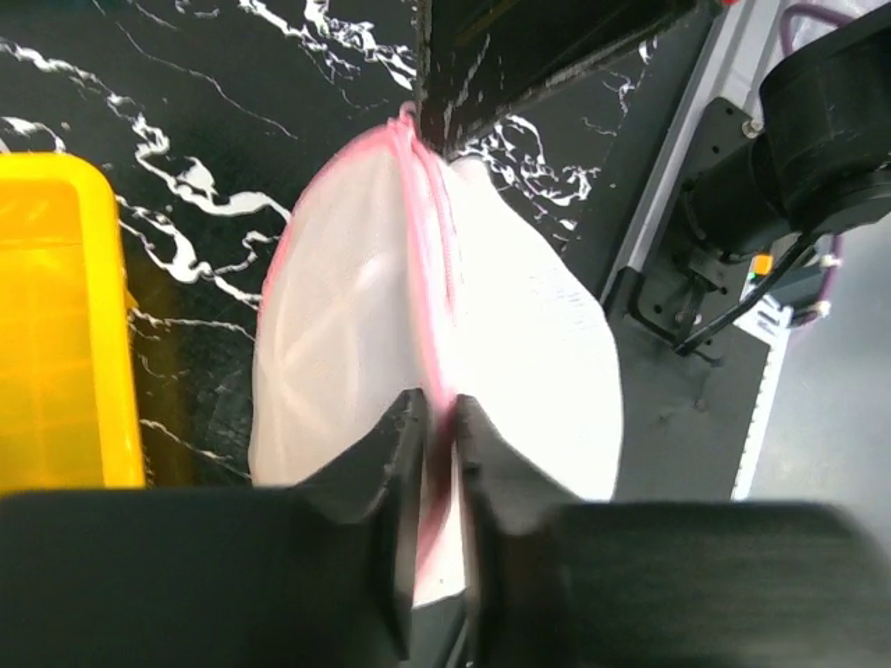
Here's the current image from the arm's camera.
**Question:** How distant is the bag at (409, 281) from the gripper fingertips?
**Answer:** My estimate: 3.6 cm.

